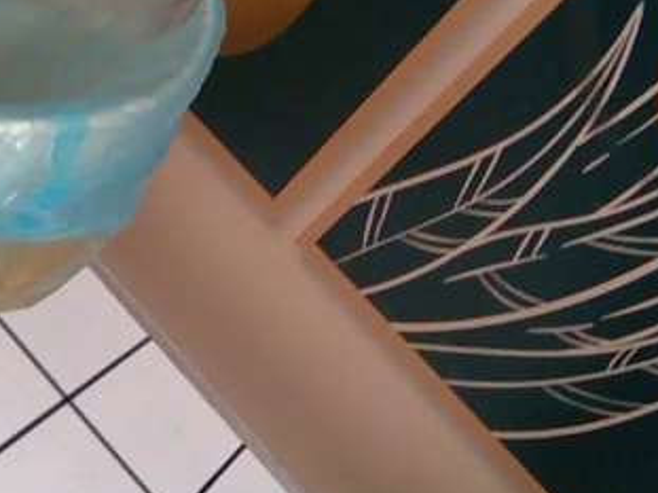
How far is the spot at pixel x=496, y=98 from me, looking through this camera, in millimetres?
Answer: About 511 millimetres
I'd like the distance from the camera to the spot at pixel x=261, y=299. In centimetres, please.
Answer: About 61.6 centimetres
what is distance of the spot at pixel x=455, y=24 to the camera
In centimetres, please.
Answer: About 50.6 centimetres
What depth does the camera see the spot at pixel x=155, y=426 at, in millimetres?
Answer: About 538 millimetres
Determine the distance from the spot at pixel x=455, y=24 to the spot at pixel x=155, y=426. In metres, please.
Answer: About 0.312 metres
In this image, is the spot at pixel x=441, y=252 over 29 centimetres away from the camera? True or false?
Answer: True
